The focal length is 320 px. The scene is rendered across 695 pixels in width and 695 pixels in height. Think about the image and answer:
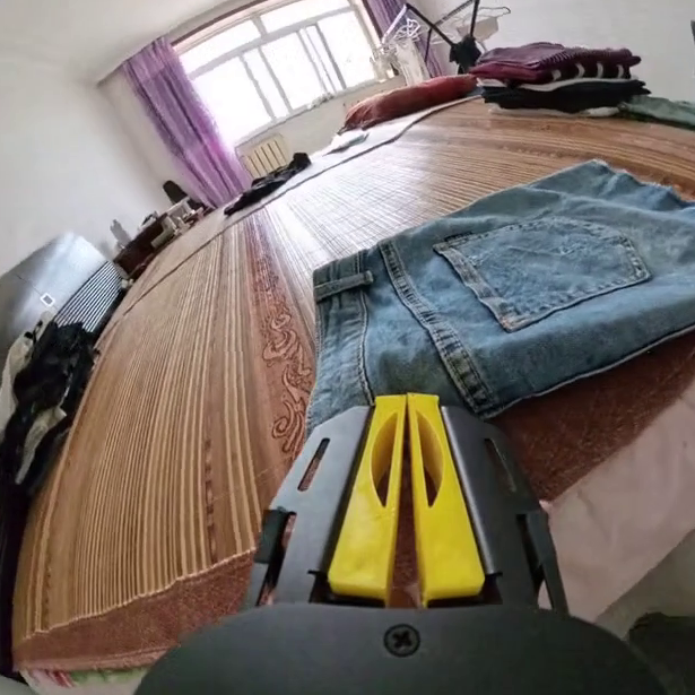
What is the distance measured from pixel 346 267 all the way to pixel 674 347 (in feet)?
1.457

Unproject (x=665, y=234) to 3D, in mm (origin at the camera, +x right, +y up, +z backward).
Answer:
(409, 175, -275)

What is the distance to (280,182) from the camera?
184.8cm

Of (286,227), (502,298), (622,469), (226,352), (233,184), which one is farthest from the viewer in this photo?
(233,184)

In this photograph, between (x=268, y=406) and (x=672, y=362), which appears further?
(x=268, y=406)

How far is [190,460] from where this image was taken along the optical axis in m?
0.446

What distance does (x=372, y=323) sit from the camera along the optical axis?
1.280ft

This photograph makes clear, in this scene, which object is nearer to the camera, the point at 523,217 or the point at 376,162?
the point at 523,217

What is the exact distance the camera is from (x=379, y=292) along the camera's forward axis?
44.4 cm

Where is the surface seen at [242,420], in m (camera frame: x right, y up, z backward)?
(-0.156, -0.102, -0.447)

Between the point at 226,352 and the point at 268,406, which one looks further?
the point at 226,352

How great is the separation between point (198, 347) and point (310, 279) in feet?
0.988

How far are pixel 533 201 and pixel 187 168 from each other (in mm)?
6053

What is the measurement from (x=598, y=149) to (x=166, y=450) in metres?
1.159

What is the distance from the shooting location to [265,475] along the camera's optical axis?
0.357 m

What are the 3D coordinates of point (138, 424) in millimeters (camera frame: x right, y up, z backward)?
(-469, -150, -619)

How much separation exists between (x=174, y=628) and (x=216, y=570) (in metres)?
0.104

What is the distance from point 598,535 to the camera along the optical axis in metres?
0.168

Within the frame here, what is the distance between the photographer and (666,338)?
0.689 feet

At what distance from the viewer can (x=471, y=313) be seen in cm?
34.0

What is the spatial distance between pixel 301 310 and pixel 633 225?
1.827 feet

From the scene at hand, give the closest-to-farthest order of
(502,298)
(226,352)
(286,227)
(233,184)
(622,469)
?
(622,469), (502,298), (226,352), (286,227), (233,184)

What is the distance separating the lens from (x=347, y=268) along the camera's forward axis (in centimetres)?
47.8
